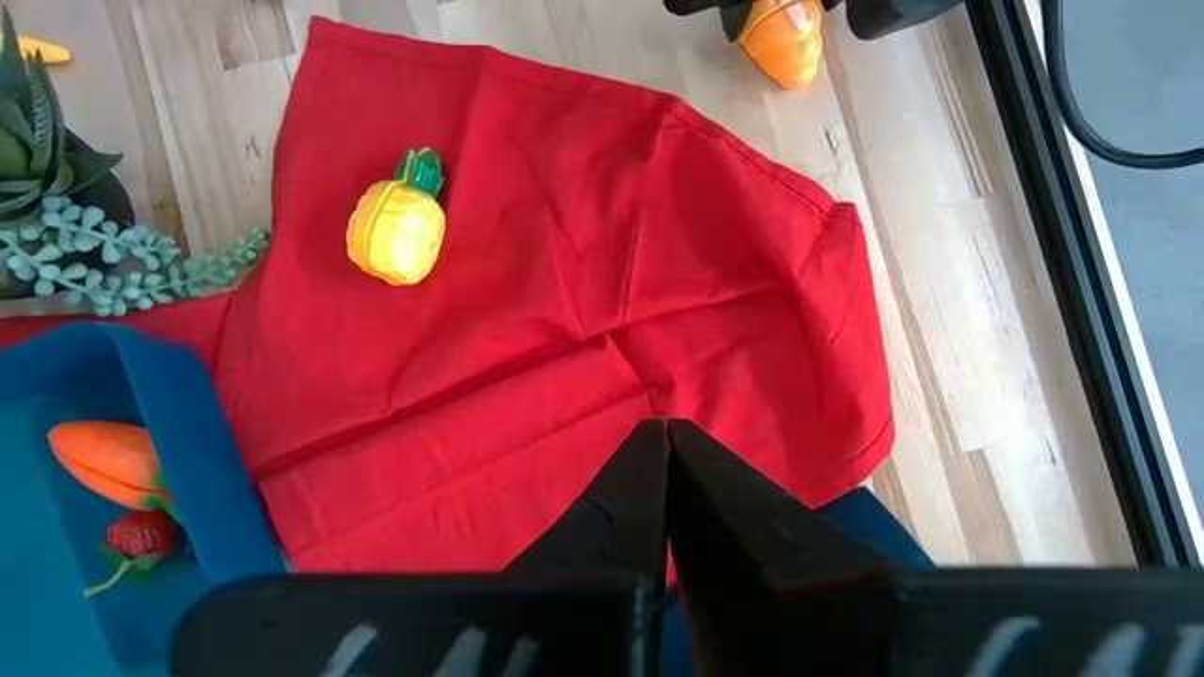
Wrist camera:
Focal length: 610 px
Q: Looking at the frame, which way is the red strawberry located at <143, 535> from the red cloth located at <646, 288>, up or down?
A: down
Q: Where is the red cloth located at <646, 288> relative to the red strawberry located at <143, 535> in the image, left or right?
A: right
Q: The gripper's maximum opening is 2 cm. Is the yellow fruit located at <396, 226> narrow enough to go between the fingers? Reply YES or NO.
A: NO.
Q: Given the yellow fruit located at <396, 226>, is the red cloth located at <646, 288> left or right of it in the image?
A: right
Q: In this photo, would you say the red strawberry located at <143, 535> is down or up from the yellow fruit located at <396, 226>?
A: down
